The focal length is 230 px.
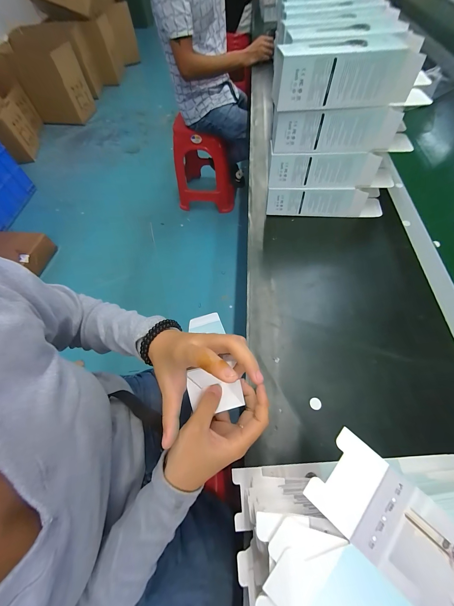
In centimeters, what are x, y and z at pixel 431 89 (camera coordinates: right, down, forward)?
(57.7, -60.3, 64.5)

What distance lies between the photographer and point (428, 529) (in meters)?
0.152

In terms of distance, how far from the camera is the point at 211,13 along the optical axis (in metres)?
0.921

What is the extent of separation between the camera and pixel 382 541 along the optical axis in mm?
151

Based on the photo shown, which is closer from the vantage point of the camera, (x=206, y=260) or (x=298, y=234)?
(x=298, y=234)

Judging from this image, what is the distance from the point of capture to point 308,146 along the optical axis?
382 mm

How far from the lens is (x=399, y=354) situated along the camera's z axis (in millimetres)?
331

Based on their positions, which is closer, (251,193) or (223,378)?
(223,378)

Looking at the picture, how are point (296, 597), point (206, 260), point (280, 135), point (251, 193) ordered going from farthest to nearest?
1. point (206, 260)
2. point (251, 193)
3. point (280, 135)
4. point (296, 597)

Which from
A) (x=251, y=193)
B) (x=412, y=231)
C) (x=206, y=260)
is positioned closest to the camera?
(x=412, y=231)

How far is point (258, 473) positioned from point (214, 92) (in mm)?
1467

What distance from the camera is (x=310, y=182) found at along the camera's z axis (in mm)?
428

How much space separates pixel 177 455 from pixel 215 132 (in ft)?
4.540

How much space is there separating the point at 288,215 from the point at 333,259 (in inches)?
5.46

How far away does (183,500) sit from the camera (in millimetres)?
219

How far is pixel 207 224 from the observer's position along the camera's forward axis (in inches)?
62.64

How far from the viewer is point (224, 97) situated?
111.8 cm

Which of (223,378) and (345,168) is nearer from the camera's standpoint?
(223,378)

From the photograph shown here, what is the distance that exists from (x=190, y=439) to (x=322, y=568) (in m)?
0.130

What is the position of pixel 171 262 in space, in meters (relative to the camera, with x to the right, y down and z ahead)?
(-0.436, -0.313, 1.784)

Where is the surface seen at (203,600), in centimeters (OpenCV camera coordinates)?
(-3.5, 45.5, 34.9)

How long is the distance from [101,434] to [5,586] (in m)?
0.110
